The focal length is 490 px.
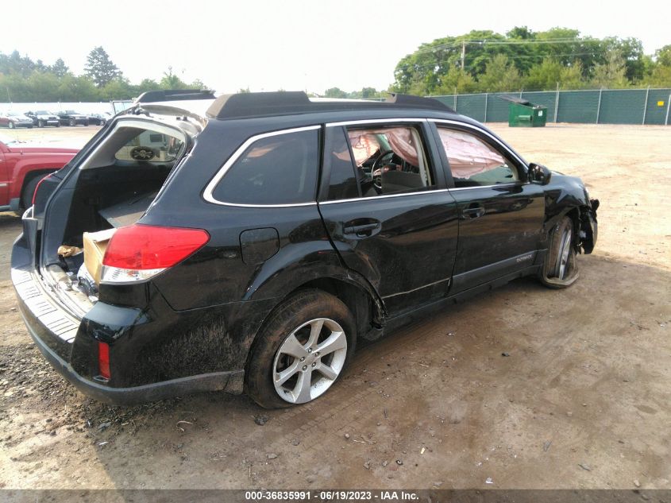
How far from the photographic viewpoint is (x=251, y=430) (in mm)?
2777

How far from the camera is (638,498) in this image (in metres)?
2.32

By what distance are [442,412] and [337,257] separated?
112 cm

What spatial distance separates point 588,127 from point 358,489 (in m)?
35.1

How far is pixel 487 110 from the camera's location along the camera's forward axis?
42094mm

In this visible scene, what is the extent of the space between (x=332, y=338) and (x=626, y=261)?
4.23 meters

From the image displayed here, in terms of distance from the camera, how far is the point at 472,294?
3.94m

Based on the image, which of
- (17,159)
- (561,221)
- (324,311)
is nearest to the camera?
(324,311)

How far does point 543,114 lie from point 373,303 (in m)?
33.0

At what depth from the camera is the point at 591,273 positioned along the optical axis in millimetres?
5211

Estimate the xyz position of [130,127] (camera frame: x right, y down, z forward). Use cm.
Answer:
(-143, -87, 346)

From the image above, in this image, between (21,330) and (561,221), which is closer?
(21,330)

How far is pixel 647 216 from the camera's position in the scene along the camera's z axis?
751 centimetres

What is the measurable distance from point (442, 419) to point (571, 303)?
225cm

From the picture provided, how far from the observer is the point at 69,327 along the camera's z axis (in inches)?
101

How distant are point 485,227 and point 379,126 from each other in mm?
1185

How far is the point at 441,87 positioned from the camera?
56.1 meters

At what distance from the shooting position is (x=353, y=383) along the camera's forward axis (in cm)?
323

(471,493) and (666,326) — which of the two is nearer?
(471,493)

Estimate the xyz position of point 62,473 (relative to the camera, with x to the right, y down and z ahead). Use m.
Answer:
(-1.35, 1.09, 2.44)

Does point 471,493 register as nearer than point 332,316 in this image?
Yes

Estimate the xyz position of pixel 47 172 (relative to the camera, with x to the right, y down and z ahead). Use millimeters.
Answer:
(-4235, -1167, 7258)

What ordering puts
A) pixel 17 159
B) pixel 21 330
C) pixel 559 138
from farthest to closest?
pixel 559 138 → pixel 17 159 → pixel 21 330
